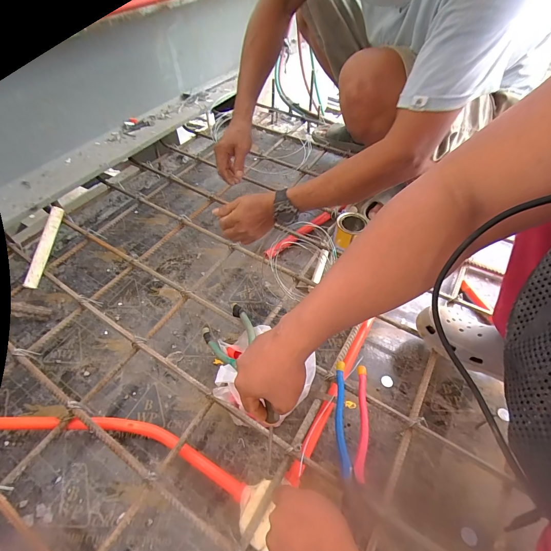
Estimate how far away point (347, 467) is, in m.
0.487
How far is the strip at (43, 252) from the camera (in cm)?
71.0
